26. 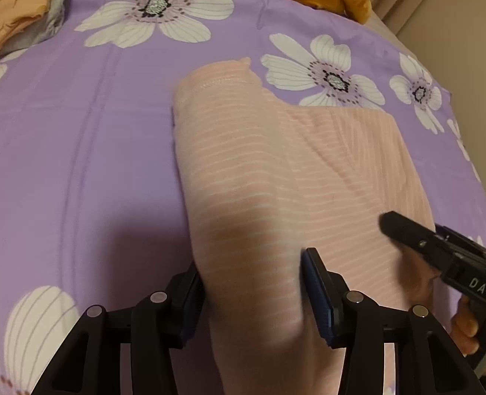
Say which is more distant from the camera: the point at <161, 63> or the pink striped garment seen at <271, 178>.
the point at <161, 63>
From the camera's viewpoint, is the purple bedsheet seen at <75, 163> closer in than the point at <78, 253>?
no
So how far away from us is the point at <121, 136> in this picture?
Depth: 149 mm.
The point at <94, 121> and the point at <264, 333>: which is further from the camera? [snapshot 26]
The farther one is the point at <94, 121>.
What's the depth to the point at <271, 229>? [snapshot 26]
It's 96 mm away.
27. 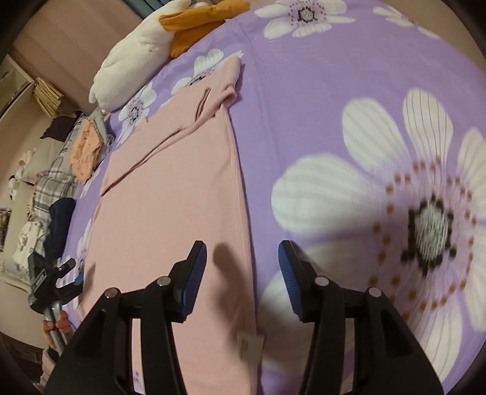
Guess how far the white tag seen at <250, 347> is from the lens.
About 94 mm.
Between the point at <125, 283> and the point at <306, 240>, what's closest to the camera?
The nearer one is the point at <306, 240>.
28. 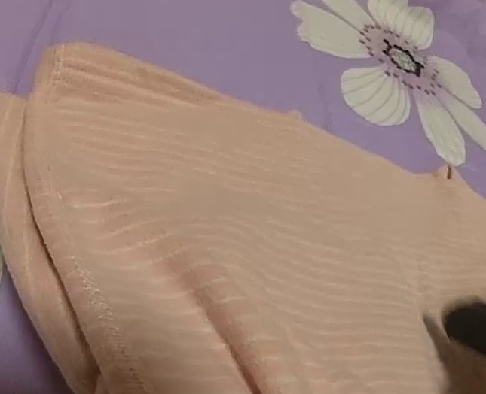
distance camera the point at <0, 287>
Somewhere near 136 mm.
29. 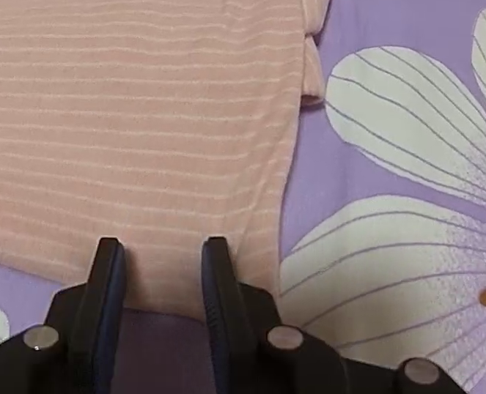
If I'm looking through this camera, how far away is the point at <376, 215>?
The point at <376, 215> sits about 137 mm away.
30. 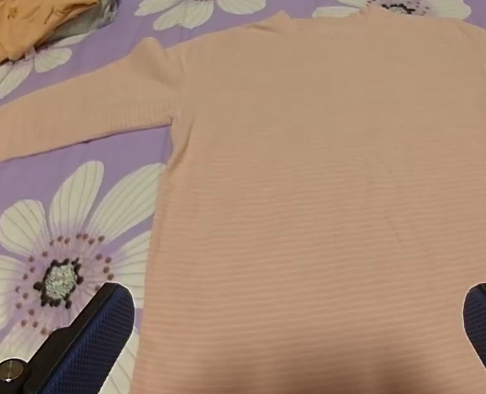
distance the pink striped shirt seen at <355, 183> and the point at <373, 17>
Close to 293 mm.
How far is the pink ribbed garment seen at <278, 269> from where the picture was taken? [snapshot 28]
169 mm, roughly.
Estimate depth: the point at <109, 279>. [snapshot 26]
Roughly 107 mm from the viewpoint.
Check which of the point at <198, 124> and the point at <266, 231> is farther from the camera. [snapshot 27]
The point at <198, 124>, by depth.
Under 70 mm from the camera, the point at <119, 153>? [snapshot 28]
no
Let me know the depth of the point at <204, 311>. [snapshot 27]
The depth is 119 mm.
